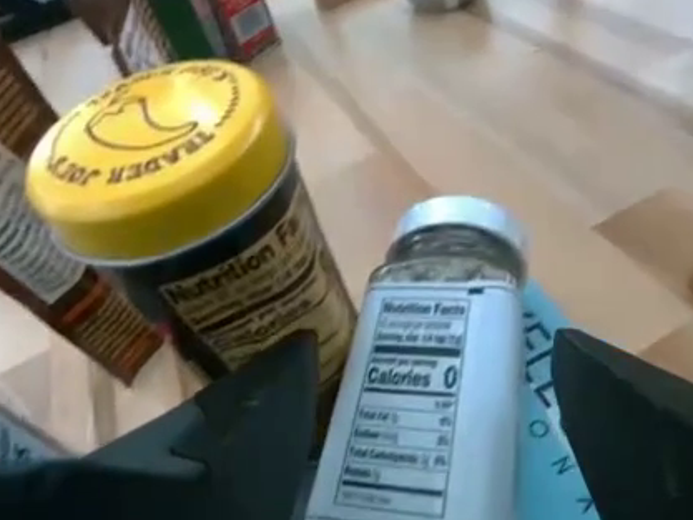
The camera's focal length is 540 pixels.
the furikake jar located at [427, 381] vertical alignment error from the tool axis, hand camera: Down: 1.3 cm.
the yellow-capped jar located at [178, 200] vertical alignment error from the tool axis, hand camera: Up: 3.5 cm.
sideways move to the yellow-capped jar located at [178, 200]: Left: 4.5 cm.
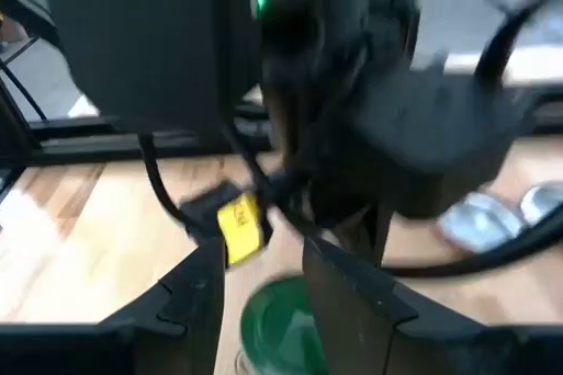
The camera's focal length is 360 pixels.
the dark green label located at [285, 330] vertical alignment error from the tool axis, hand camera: Down: 2.8 cm.
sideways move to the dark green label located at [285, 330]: Right: 0.8 cm.
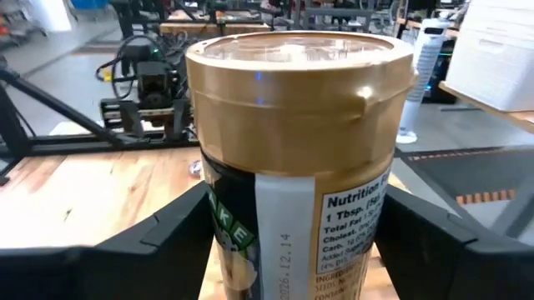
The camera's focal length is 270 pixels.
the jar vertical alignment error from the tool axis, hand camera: Up: 3.3 cm.
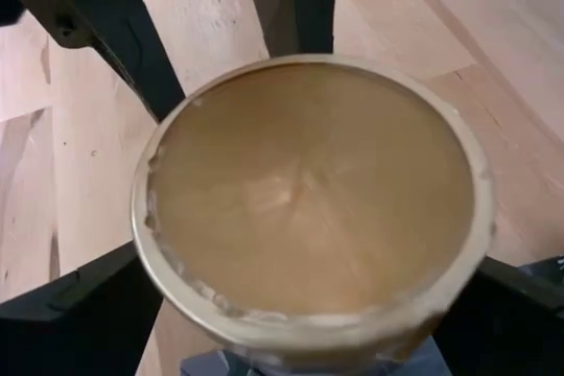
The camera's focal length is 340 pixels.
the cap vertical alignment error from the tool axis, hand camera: Up: 2.8 cm.
